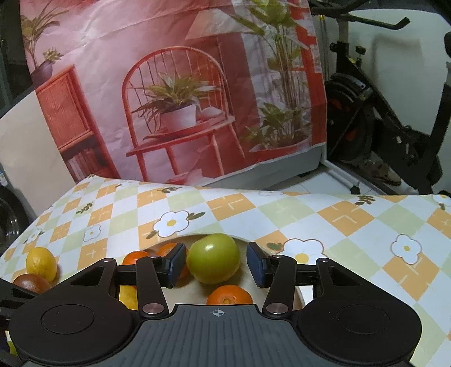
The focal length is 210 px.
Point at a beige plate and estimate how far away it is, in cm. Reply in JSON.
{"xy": [190, 291], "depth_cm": 18.7}
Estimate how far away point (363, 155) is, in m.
0.888
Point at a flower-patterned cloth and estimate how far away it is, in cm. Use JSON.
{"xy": [395, 223], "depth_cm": 18.1}
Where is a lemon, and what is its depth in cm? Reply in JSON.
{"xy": [41, 263], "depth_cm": 21.4}
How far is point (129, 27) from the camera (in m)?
0.536
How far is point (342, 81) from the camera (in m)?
0.785
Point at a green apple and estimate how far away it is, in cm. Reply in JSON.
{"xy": [213, 256], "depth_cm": 16.3}
